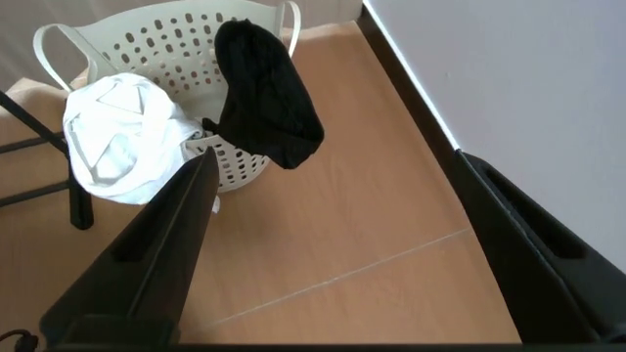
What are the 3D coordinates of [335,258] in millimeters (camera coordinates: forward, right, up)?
(780, 61, -201)

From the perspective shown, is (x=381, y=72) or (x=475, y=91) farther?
(x=381, y=72)

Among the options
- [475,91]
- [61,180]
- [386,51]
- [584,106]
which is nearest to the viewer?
[584,106]

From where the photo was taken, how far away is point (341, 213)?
832mm

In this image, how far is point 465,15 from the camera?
70.1 centimetres

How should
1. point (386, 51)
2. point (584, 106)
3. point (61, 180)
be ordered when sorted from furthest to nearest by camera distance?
point (386, 51) → point (61, 180) → point (584, 106)

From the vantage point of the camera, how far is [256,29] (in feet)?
1.835

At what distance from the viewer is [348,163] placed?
0.900 meters

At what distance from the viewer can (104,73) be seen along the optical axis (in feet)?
2.181

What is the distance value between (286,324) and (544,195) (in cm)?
60.9

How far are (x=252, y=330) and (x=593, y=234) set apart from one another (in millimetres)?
696

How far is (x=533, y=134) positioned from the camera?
62.5 centimetres

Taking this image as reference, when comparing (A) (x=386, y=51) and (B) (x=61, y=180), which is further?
(A) (x=386, y=51)

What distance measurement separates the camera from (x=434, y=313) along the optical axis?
739 millimetres

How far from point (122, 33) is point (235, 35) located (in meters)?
0.307

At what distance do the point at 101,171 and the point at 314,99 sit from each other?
0.628 meters

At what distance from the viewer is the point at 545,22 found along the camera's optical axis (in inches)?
21.35

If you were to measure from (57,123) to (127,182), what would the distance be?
1.980ft

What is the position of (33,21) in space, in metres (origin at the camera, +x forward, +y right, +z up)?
(0.808, -0.706, 0.395)

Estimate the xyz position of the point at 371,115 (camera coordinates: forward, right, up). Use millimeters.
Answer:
(982, 184, 185)

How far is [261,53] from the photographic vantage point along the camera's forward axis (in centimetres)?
55.7

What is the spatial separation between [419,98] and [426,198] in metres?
0.295

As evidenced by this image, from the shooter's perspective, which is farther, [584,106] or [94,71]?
[94,71]
